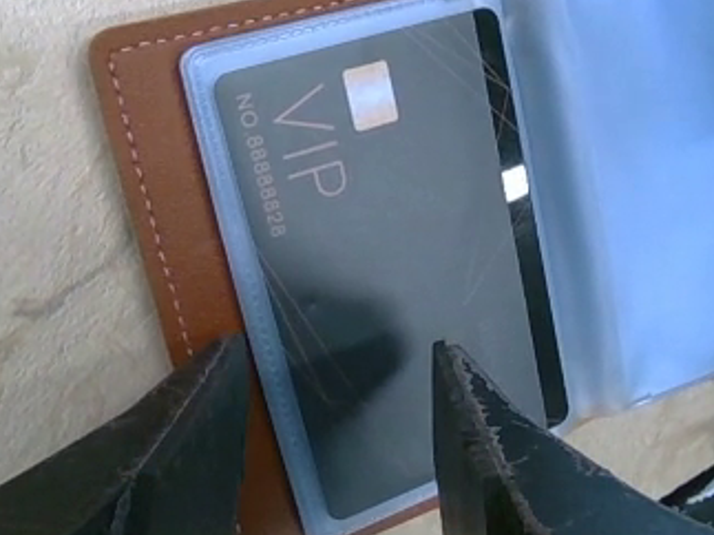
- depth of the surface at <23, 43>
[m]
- The camera is 0.135 m from the surface at <23, 43>.
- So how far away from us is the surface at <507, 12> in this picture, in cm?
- Roughly 15.5 cm.
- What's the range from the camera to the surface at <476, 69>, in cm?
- Around 15.4 cm.
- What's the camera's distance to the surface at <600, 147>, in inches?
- Estimated at 6.7 in.
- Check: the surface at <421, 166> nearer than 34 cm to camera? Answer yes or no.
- Yes
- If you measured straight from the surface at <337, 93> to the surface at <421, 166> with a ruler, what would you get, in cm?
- Around 2.0 cm, point to point.
